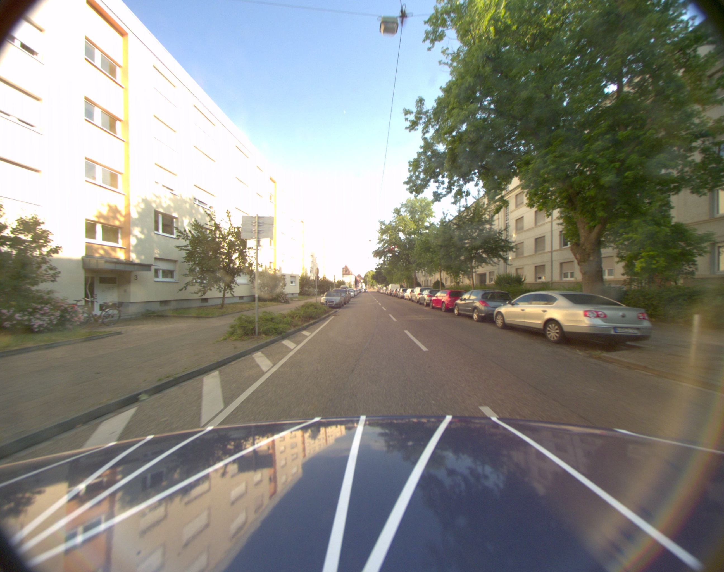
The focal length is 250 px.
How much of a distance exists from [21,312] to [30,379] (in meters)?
4.85

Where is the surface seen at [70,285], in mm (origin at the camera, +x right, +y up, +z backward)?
(-12272, 155, -10656)

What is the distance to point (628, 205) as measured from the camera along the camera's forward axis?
10018 mm

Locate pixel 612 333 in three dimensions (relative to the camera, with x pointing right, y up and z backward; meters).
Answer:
(5.68, -1.01, -5.79)

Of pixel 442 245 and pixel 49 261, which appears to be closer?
pixel 49 261

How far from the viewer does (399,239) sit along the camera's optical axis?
179ft

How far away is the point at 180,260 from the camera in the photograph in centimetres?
1637

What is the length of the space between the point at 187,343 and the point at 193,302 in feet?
39.1

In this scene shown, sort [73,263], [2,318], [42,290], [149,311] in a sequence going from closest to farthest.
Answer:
[2,318] < [42,290] < [73,263] < [149,311]

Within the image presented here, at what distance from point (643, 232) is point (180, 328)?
18.3 m

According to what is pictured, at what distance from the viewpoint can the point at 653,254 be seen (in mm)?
9725

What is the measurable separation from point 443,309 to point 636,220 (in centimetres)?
944

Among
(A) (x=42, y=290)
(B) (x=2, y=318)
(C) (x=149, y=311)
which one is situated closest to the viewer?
(B) (x=2, y=318)

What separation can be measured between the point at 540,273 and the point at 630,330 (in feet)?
81.5

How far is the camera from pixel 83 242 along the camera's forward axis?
11.3 m

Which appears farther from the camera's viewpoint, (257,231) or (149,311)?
(149,311)

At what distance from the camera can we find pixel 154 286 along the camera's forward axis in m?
14.6

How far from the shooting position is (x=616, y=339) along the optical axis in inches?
227

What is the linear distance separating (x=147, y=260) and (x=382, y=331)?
1380 centimetres

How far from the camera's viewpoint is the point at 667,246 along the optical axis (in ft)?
33.0

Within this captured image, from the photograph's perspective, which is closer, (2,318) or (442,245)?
(2,318)

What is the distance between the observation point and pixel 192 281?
1472 centimetres

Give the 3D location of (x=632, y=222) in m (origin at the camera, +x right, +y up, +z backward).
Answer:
(10.89, 2.67, -10.30)
